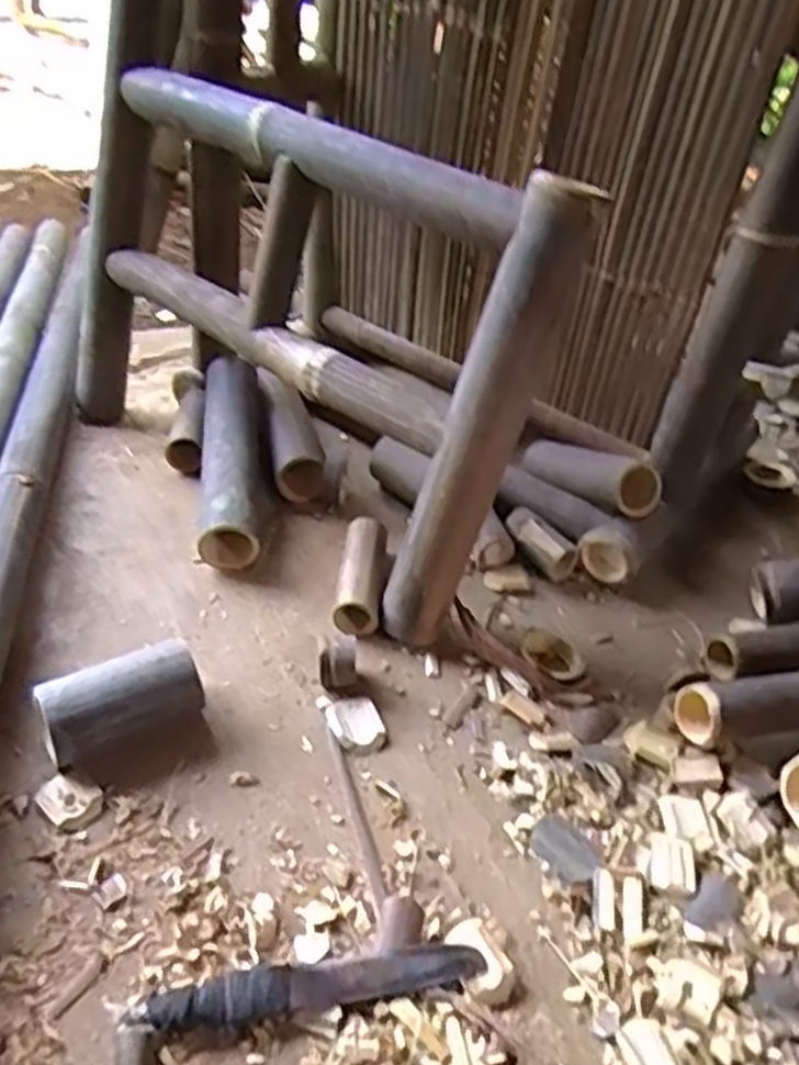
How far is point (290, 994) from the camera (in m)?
0.642
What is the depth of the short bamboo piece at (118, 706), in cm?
81.1
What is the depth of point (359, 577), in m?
0.978
